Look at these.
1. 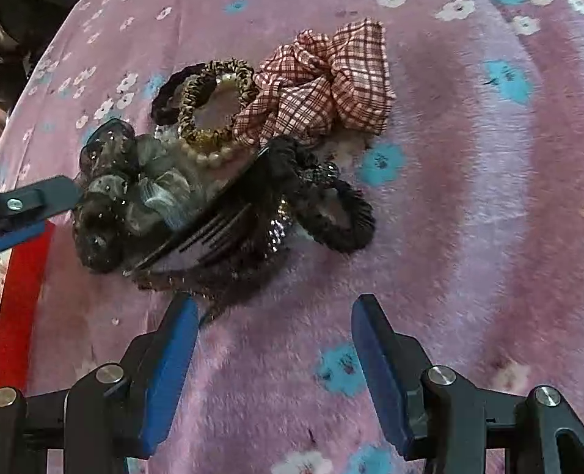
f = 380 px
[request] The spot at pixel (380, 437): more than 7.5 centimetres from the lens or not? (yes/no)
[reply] Yes
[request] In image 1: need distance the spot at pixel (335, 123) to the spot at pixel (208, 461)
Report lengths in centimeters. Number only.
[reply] 19
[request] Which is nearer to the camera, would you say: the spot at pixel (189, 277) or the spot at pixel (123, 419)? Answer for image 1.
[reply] spot at pixel (123, 419)
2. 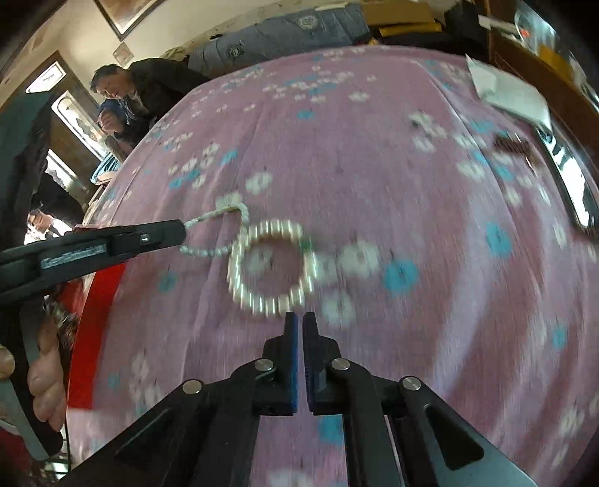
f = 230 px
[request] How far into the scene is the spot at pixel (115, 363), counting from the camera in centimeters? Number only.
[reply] 16
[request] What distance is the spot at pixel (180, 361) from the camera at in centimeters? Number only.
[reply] 15
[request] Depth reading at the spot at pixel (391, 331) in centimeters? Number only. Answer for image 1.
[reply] 10
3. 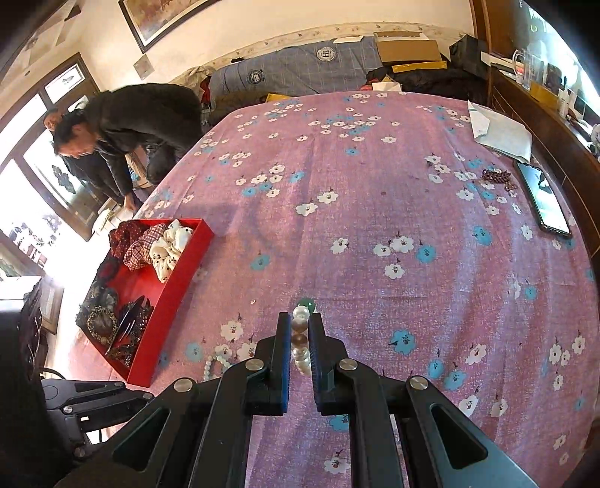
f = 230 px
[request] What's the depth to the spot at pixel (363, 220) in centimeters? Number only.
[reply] 27
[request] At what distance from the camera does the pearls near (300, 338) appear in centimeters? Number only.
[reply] 12
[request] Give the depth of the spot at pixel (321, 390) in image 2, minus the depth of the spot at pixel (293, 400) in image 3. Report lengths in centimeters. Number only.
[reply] -11
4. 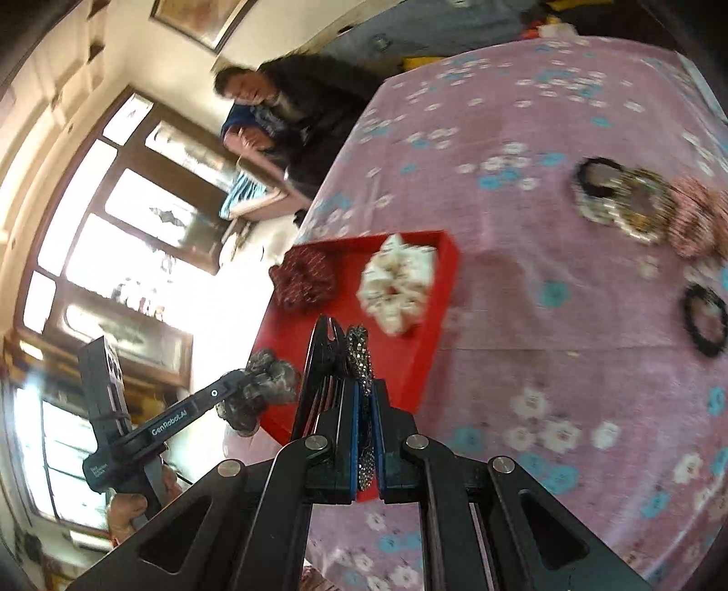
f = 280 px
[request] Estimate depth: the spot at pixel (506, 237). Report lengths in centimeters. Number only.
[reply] 22
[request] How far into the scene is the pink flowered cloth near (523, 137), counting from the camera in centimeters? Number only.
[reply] 24
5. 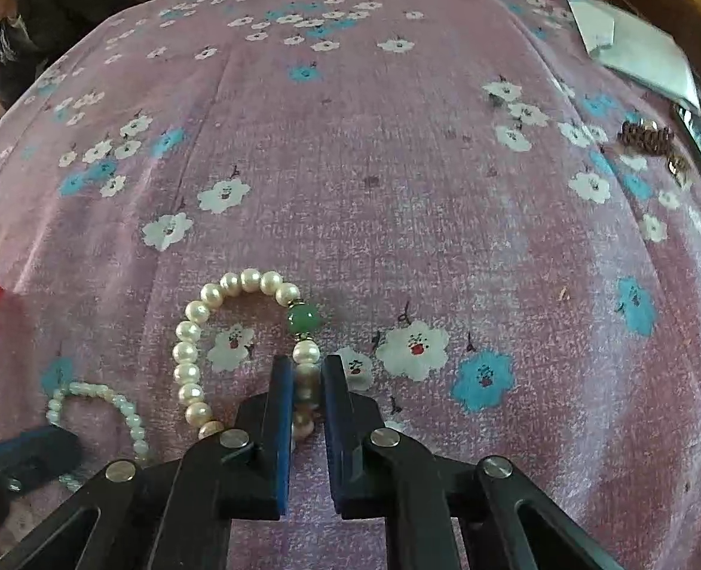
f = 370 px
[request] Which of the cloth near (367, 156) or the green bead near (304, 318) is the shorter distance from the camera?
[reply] green bead
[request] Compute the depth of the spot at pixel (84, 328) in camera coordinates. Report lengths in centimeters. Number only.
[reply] 14
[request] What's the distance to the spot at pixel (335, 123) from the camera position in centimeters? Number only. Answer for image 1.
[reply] 19
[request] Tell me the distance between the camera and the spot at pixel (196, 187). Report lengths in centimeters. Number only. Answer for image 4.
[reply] 281
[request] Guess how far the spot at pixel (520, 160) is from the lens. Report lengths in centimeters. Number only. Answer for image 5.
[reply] 17
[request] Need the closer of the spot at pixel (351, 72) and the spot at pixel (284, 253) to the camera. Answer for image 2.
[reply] spot at pixel (284, 253)
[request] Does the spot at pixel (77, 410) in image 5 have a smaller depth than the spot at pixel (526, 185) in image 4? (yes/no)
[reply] Yes
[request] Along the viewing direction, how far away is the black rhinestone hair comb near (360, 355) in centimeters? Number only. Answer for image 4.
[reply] 13
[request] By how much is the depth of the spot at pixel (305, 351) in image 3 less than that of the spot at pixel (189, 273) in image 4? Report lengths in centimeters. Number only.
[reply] 301
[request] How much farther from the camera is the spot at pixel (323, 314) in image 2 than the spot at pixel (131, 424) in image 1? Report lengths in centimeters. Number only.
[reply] 7
